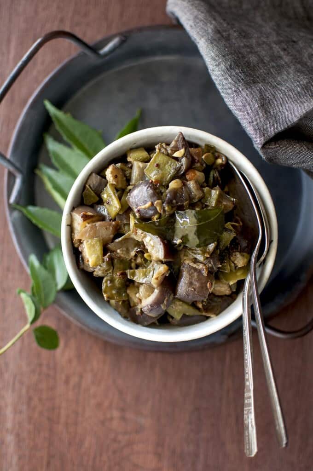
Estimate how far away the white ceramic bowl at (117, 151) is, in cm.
48.5
